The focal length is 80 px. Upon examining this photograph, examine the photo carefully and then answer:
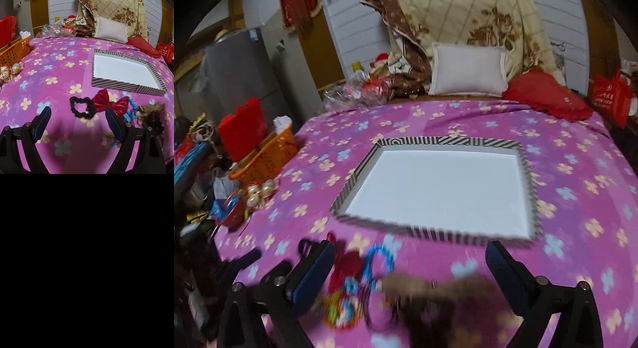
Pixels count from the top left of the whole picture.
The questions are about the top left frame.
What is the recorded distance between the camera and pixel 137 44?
66.3 centimetres

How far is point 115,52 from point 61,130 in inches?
15.85

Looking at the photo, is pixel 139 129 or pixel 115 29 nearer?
pixel 139 129

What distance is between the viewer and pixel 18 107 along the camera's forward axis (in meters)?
0.17

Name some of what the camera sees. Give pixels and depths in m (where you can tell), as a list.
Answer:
- colourful bracelet (107, 142)
- orange basket (11, 53): 0.264 m
- black scrunchie (82, 107): 0.202 m
- striped box (126, 87): 0.237 m
- red bag (3, 32)
- red cushion (142, 47): 0.630 m

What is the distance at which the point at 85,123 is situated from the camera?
0.17 m

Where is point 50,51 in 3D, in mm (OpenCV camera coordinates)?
(-214, -213, 424)

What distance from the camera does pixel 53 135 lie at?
0.476 ft

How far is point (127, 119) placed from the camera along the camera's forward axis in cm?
16.4

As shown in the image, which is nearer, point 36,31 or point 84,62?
point 84,62

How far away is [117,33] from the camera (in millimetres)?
773

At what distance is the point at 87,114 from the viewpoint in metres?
0.17

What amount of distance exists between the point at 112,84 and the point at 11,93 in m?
0.34

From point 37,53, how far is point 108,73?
43.3cm

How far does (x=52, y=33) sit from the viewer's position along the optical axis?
2.281 feet

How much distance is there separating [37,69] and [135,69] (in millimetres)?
450

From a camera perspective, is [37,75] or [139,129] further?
[37,75]

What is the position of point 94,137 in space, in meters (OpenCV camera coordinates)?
(0.019, 0.108, 0.152)
